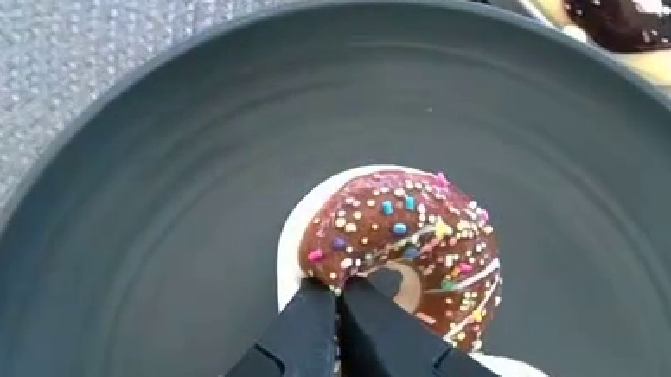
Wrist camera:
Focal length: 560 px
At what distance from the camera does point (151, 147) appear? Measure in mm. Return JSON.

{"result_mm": 131}

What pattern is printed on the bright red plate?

The plate is dark grey rather than bright red, and it has no printed pattern.

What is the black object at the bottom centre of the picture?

The gripper's fingers

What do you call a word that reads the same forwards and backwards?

A palindrome

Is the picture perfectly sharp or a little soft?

A little soft

